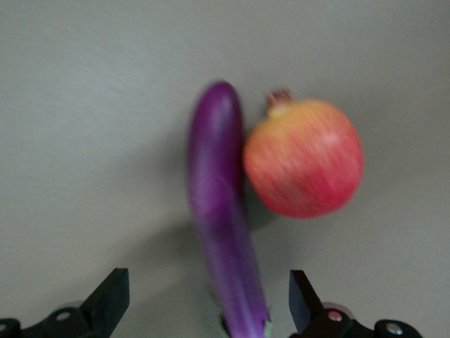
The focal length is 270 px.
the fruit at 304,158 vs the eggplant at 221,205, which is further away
The eggplant is the more distant one.
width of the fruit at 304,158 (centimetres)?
About 7.3 cm, judging by the image.
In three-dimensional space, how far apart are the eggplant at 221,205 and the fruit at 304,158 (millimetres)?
That's roughly 61 mm.
